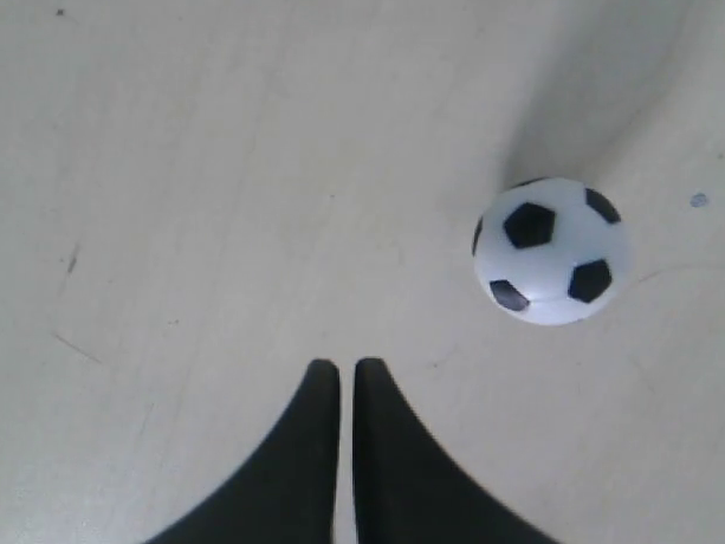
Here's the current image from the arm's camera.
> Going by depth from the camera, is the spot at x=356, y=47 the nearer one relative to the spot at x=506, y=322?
Yes.
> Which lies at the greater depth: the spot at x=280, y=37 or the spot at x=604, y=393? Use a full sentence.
Comparing how far the spot at x=280, y=37 and the spot at x=604, y=393 are from the camera, the farther is the spot at x=604, y=393.
